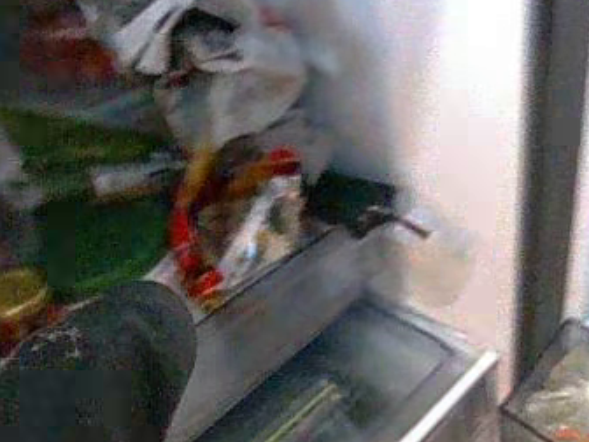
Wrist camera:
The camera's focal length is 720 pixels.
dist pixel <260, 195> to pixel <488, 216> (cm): 16.3
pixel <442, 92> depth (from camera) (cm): 47.8
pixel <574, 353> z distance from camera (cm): 44.0
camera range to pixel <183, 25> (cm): 48.6
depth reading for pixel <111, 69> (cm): 54.2
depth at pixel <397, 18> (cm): 47.5
